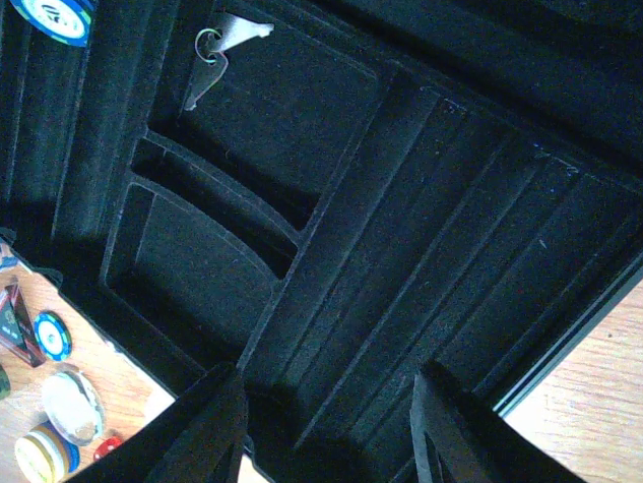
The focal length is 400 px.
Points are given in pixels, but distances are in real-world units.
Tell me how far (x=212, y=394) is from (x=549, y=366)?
111 millimetres

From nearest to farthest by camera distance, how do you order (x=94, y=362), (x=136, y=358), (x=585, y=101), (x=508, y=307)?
1. (x=585, y=101)
2. (x=508, y=307)
3. (x=136, y=358)
4. (x=94, y=362)

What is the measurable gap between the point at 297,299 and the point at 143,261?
0.11 m

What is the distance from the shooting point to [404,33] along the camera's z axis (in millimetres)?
123

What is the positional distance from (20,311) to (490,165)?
14.19 inches

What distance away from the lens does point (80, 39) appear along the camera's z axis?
20.3cm

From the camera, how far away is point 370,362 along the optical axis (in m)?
0.17

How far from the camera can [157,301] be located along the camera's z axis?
23.3cm

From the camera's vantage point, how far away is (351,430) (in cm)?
18.5

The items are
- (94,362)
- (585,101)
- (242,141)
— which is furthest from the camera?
(94,362)

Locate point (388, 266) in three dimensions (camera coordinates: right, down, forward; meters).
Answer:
(0.026, 0.010, 0.157)

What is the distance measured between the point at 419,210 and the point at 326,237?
0.126 feet

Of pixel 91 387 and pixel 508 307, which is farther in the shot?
pixel 91 387

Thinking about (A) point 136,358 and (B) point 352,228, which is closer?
(B) point 352,228

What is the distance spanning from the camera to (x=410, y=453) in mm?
170

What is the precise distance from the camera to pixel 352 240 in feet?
0.52

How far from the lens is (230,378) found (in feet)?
0.27

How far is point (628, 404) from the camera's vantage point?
150mm

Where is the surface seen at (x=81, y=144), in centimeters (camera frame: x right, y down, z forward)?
(-13.2, -5.3, 21.8)

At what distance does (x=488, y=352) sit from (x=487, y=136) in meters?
0.08

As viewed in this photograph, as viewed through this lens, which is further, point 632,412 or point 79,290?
point 79,290

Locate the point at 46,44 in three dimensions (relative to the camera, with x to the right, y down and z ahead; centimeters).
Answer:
(-14.8, -10.6, 21.2)

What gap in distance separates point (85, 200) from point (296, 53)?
0.16 meters
